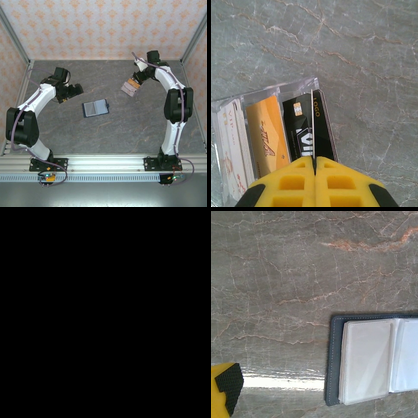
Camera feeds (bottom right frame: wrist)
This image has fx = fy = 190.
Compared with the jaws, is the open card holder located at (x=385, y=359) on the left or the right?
Right.
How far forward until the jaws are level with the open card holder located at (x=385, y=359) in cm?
10.4 centimetres.
